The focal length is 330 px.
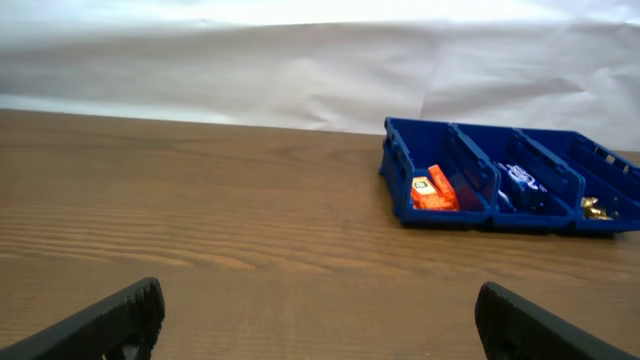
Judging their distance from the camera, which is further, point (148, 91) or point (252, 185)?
point (148, 91)

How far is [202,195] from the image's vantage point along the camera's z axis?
0.421 m

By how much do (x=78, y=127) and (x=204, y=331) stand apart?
48.7 centimetres

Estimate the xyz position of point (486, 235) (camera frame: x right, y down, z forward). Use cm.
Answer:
(21.1, 6.6, 39.3)

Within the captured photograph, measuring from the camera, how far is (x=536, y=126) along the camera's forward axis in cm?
61.8

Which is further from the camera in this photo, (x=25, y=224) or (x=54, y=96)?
(x=54, y=96)

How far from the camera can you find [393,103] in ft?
1.939

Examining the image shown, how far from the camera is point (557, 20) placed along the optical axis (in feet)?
1.693

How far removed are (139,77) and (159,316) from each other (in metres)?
0.593

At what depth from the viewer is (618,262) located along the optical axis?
0.369 m

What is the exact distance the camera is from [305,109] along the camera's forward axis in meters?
0.603

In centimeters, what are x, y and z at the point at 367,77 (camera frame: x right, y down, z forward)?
(9.6, -18.1, 56.7)

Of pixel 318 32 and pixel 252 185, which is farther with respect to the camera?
pixel 318 32

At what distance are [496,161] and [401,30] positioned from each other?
259 millimetres

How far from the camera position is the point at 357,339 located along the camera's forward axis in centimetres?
26.6

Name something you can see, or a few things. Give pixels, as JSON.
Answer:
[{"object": "tray", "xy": [505, 188]}]

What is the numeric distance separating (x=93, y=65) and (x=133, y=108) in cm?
9.3

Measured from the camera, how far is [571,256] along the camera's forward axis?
37.2 cm
